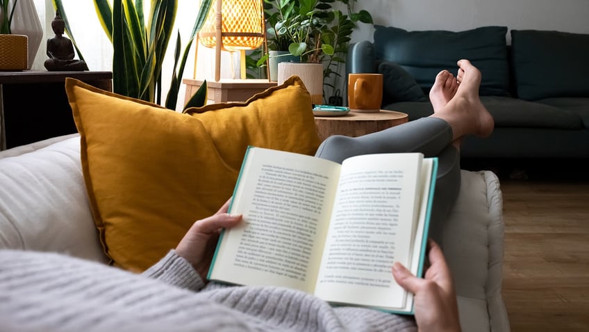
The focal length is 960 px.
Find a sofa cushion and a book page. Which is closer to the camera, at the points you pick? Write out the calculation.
Sofa cushion: at (173, 160), depth ≈ 164.8 cm
Book page: at (371, 230), depth ≈ 138.1 cm
Compare the depths: 138.1 < 164.8
Closer: book page
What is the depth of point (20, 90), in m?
2.223
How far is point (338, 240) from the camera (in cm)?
139.9
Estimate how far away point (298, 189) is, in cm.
146.3
